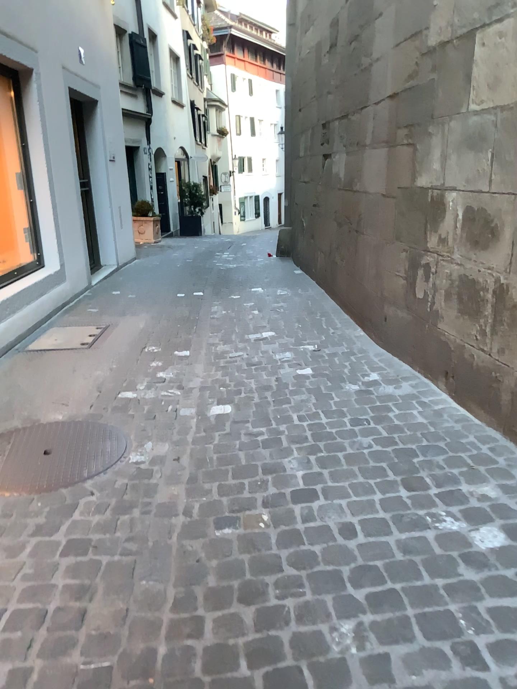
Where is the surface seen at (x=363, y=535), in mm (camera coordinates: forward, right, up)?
(1904, 351, -657)

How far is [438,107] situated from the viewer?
115 inches

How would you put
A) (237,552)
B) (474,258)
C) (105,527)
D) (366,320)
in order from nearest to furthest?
(237,552) → (105,527) → (474,258) → (366,320)

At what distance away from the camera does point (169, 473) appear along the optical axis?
2.41 m

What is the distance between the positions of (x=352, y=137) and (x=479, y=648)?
12.6 ft

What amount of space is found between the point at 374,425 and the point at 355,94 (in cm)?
285

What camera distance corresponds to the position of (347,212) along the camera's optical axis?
475 centimetres

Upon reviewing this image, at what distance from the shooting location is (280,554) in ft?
6.06

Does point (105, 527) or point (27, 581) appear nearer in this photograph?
point (27, 581)

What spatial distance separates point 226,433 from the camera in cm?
274

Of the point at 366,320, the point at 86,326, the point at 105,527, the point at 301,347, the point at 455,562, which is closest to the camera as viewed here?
the point at 455,562

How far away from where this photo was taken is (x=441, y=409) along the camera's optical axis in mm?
2791

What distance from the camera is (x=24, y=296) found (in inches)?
175

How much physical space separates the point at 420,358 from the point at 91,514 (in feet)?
6.55

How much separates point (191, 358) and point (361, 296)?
141 cm

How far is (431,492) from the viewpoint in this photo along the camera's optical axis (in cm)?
211

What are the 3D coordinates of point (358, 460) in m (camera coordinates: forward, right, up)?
(2.38, 0.42, -0.51)

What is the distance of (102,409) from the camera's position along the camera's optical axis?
10.1 ft

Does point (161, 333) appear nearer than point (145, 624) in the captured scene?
No

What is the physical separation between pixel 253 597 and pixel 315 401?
1439mm

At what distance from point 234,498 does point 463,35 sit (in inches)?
91.1

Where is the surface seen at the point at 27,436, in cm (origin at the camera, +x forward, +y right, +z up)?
(277, -111, -48)

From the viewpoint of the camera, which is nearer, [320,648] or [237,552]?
[320,648]
